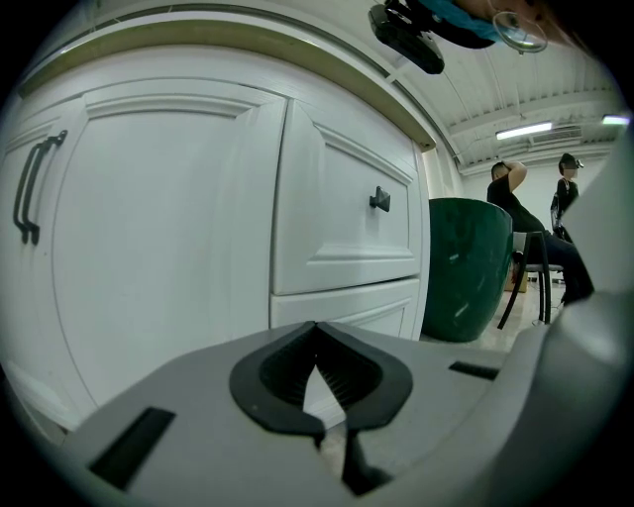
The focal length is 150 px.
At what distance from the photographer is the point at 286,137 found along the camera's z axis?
131 millimetres

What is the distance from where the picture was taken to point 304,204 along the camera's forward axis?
14.5cm

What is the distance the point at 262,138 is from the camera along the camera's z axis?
120 millimetres

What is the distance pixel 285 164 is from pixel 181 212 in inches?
4.07

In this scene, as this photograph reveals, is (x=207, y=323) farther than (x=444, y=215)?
No

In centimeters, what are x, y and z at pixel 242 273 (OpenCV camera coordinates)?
(-6.3, 1.9, 11.8)

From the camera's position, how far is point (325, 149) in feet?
0.52

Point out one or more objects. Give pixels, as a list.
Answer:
- dark green bin [466, 268]
- black bar handle [30, 189]

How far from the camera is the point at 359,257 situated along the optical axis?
18.4 centimetres

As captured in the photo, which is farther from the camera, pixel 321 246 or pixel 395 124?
pixel 395 124

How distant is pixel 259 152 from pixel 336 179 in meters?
0.09

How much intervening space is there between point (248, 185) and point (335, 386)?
0.17m

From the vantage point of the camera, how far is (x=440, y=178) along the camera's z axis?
1.86m

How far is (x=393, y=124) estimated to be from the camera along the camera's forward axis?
24.1 centimetres

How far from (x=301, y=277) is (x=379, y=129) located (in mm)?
286

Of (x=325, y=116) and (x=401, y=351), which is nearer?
(x=401, y=351)

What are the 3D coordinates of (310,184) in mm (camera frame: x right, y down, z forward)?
(-7, -70, 148)

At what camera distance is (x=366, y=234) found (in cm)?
19.8
